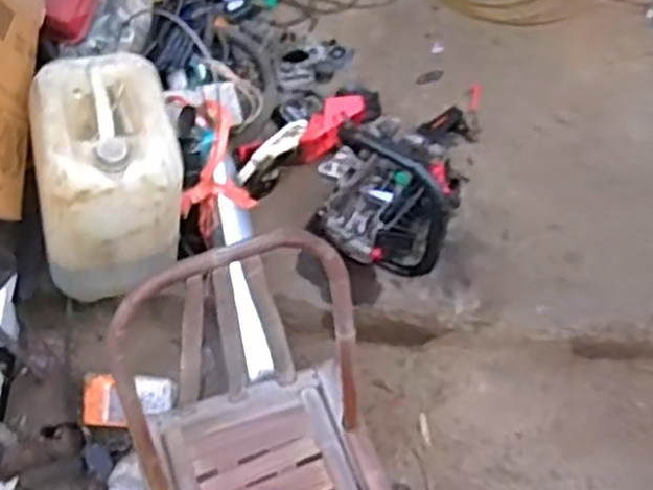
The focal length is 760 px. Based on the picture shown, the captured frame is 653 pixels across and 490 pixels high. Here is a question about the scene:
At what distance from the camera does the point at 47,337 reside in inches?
56.36

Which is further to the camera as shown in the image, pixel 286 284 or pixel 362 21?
pixel 362 21

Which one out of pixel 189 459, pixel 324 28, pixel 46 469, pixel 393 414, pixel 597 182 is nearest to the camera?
pixel 189 459

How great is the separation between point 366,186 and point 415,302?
22.6 cm

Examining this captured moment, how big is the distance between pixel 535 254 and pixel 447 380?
29.2cm

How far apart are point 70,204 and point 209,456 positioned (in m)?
0.452

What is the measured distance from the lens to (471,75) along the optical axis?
1.790m

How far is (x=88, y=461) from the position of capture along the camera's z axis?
1352 millimetres

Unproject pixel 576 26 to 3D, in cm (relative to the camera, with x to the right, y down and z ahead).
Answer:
(53.4, -50.0, 188.1)

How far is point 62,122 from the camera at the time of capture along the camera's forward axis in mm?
1107

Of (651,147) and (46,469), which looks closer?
(46,469)

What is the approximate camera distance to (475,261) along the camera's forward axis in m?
1.509

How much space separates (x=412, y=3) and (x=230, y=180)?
82.1 cm

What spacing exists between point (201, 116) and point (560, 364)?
0.768m

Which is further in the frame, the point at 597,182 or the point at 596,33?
the point at 596,33

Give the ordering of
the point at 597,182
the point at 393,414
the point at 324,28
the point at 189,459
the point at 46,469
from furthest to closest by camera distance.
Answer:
the point at 324,28, the point at 597,182, the point at 393,414, the point at 46,469, the point at 189,459

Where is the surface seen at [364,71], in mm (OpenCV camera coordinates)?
(74, -399, 1790)

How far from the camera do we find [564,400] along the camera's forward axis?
1.512 metres

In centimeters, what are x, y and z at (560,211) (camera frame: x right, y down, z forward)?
(41.2, -7.1, 159.3)

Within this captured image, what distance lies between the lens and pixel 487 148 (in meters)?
1.670

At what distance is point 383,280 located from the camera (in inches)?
57.99

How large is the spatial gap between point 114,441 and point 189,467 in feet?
0.795

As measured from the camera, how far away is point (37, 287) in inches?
54.88
